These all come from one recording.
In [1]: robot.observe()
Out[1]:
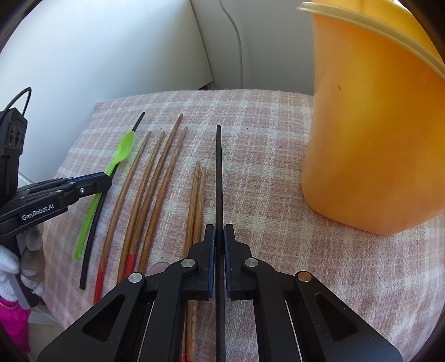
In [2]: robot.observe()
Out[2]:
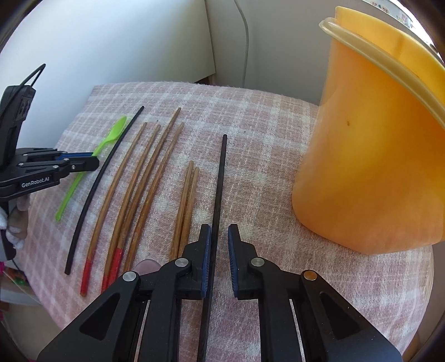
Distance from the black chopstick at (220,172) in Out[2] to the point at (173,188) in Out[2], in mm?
46 millimeters.

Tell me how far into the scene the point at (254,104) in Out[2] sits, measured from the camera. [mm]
192 millimeters.

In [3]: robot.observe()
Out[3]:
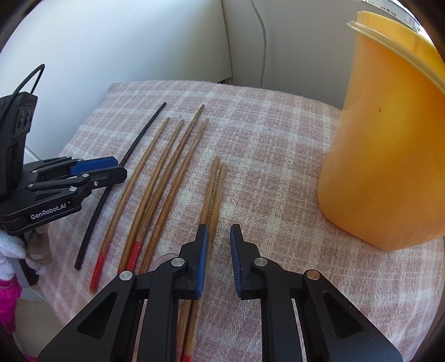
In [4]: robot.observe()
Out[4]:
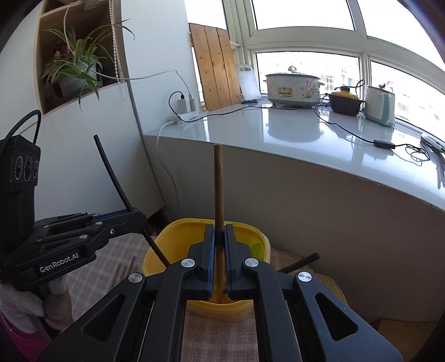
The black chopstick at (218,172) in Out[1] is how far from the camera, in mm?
153 millimeters.

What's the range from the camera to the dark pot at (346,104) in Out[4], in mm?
507 millimeters.

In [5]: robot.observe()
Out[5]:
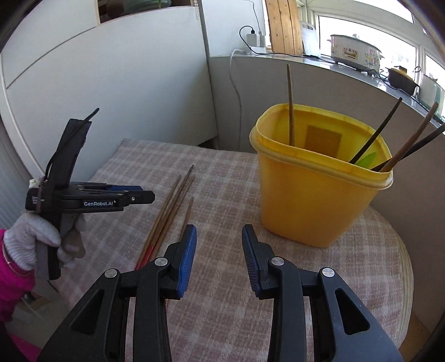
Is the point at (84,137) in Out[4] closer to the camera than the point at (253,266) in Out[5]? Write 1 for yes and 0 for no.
0

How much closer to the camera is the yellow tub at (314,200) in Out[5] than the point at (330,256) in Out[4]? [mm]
140 millimeters.

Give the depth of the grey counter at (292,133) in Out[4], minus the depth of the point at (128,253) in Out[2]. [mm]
218 millimeters.

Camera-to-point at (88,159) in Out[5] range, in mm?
389 millimeters.

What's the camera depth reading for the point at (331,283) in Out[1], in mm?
93 millimeters.

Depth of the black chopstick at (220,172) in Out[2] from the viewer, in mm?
154 millimeters.

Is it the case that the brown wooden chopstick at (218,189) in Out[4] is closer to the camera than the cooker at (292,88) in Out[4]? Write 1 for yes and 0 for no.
1

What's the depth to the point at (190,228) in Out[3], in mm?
135 millimeters.

